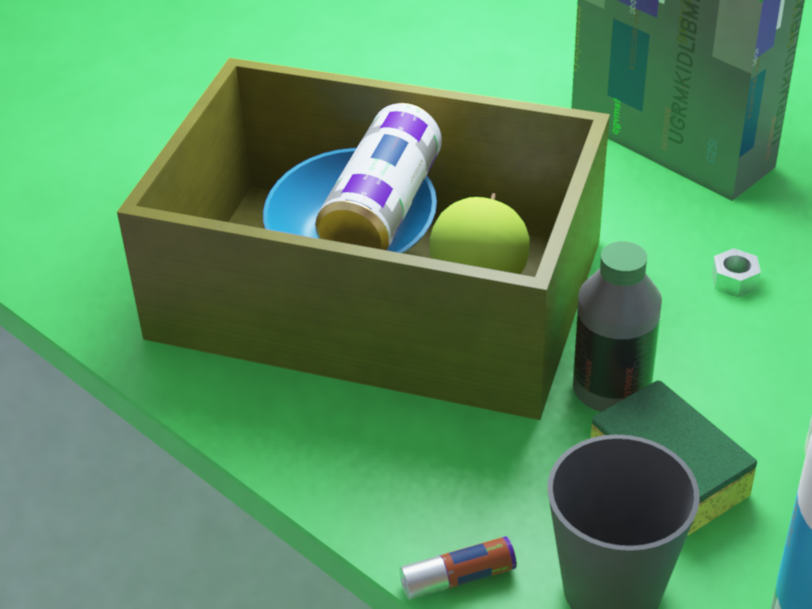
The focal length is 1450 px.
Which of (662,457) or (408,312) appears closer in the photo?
(662,457)

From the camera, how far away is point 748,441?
38.40 inches

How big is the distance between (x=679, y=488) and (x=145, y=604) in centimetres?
130.5

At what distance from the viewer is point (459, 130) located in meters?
1.09

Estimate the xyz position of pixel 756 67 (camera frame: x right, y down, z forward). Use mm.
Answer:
(263, -178, 1087)

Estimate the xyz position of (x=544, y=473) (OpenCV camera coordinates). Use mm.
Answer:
(92, 112, 960)

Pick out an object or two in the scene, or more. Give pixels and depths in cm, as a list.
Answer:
- cup [619,511]: 88.8 cm
- can [381,178]: 98.8 cm

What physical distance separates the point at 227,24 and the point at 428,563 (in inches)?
27.27

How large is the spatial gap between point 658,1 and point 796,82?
23.7 centimetres

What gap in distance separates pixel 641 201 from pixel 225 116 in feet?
1.12

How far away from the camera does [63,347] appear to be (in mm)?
1063

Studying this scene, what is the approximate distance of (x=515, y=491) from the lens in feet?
3.11

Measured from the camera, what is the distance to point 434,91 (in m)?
1.08

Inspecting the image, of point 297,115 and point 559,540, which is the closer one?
point 559,540

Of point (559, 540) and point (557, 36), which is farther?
point (557, 36)

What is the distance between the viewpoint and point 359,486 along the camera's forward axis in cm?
95.6

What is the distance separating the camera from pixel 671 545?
0.81 meters

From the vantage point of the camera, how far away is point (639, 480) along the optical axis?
87.1cm
